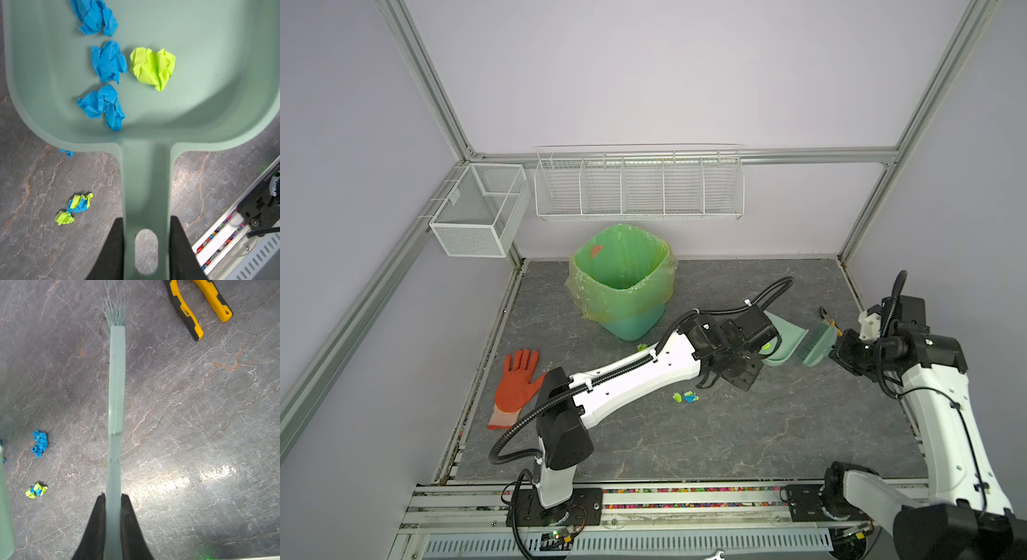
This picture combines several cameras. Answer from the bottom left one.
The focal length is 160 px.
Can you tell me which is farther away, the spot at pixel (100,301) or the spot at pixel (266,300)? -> spot at pixel (100,301)
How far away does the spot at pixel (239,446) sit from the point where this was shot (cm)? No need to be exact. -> 26
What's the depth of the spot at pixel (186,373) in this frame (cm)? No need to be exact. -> 26
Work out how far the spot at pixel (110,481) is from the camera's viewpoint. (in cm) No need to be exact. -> 9
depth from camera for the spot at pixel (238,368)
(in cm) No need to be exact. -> 25
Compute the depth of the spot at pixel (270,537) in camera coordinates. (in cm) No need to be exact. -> 26
